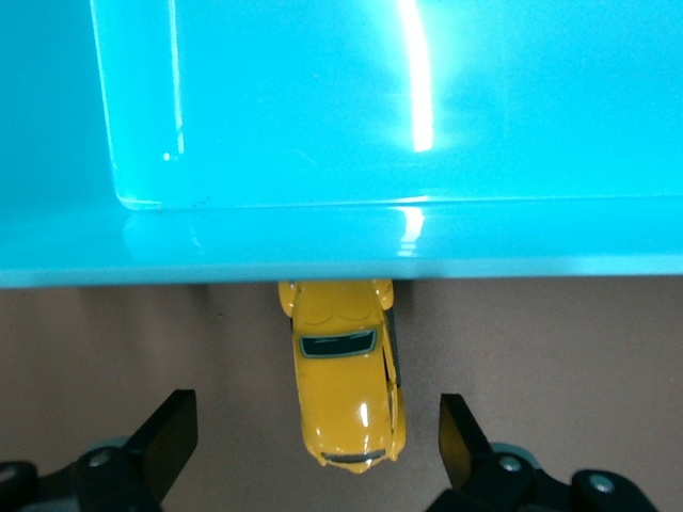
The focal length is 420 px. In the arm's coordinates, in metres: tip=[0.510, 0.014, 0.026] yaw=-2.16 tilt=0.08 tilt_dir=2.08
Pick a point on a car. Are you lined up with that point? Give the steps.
Car: pixel (344, 385)
Where the gripper would land: (318, 416)
Gap right in the picture ≈ 0.010 m
Gap up in the picture ≈ 0.015 m
Picture right, in the arm's axes = (cos(yaw), sin(yaw)) = (cos(-2.16), sin(-2.16)) = (-0.556, -0.831)
Picture up, in the arm's axes = (-sin(yaw), cos(yaw)) = (0.831, -0.556)
Move = gap right × picture right + gap up × picture up = 0.010 × (-0.556, -0.831) + 0.015 × (0.831, -0.556) = (0.007, -0.017) m
Target = tip + move = (0.510, 0.014) + (0.007, -0.017) = (0.517, -0.003) m
Length of the move = √(0.007² + (-0.017)²) = 0.018 m
Lined up (within 0.02 m)? 0.018 < 0.02, so yes
